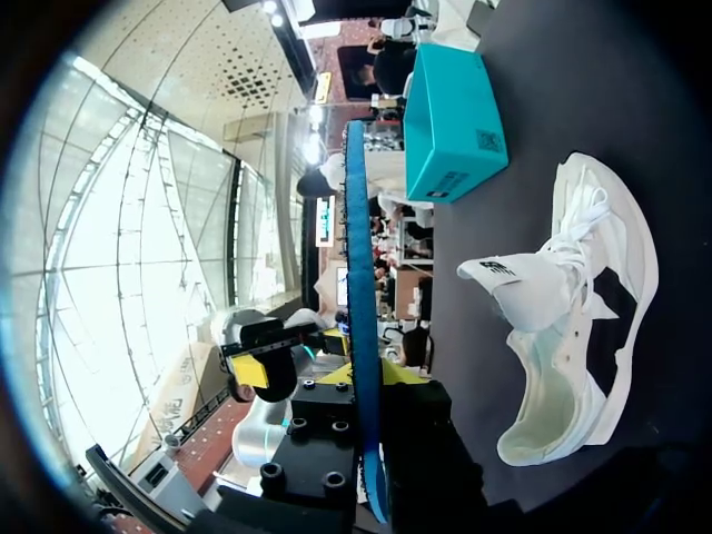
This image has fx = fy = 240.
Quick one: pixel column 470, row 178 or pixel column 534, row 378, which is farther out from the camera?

Pixel column 470, row 178.

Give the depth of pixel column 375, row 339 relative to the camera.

7.0 centimeters.

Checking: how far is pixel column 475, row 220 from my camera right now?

50.0 centimeters.

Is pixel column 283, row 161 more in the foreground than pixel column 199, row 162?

No.

